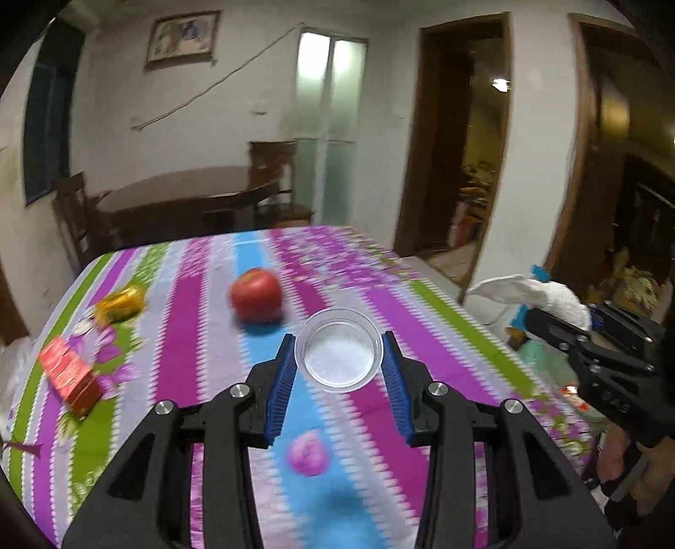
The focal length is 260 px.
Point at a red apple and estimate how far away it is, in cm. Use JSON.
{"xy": [256, 290], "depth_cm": 29.2}
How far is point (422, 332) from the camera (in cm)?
33.1
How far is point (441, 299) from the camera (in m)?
0.41
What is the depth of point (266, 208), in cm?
193.2
